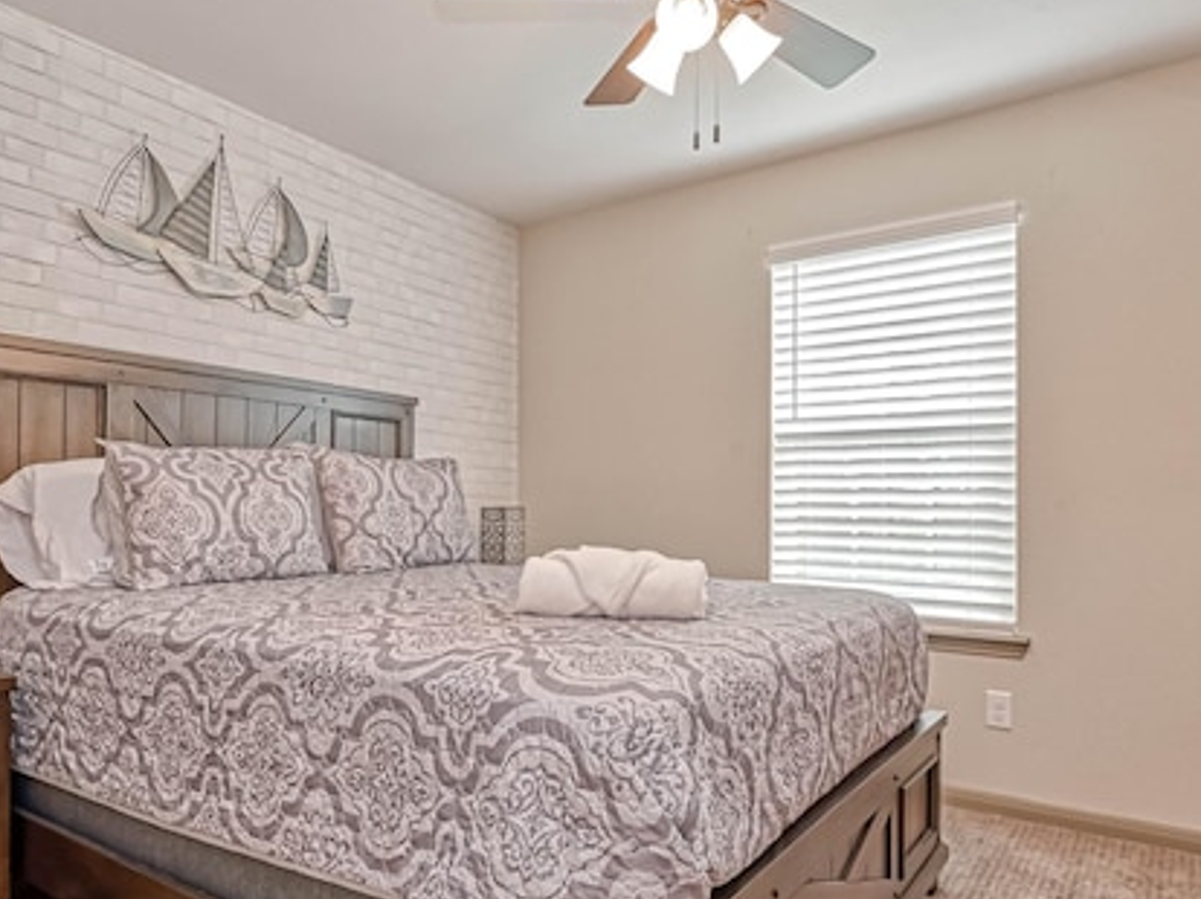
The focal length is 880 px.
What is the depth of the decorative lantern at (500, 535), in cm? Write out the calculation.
Opposite edges: (502, 506), (502, 564)
Real size ≈ 24.9 cm
Size in pixels = 564 − 506 = 58 px
Depth = focal length × real size ÷ size in pixels = 880 × 24.9 ÷ 58 = 377.8 cm
